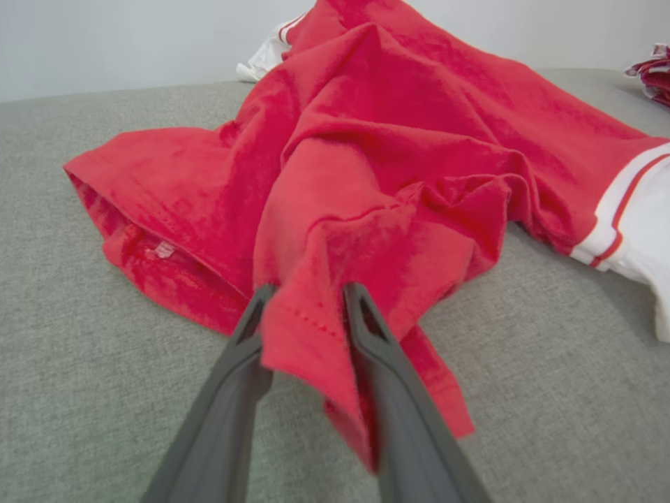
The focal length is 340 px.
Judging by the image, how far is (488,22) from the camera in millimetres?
575

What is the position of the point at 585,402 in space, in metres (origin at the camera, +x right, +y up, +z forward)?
(0.100, -0.060, 0.145)

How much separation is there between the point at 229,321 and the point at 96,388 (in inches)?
1.98

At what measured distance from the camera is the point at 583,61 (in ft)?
2.430

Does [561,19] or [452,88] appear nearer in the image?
[452,88]

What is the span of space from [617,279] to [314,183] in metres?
0.175

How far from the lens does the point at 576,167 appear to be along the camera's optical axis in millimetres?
208

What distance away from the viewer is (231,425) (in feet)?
0.196

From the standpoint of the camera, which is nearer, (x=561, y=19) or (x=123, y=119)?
(x=123, y=119)

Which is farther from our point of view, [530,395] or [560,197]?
[560,197]

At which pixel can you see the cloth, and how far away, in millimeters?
[414,105], 195 millimeters

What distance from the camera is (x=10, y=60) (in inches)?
13.20

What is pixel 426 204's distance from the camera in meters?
0.179

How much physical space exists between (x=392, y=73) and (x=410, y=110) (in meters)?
0.022

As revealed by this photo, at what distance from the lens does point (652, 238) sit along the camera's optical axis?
194mm

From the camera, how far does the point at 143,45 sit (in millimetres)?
386

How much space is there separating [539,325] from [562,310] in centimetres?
1.8

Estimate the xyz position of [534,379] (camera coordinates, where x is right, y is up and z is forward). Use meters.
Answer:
(0.080, -0.051, 0.146)
